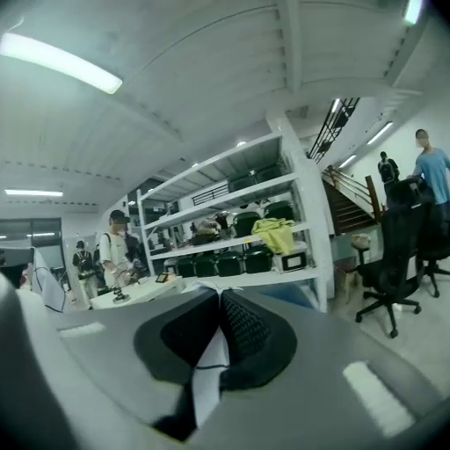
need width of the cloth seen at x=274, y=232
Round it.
roughly 11 in
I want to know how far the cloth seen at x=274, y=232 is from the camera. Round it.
roughly 40 in
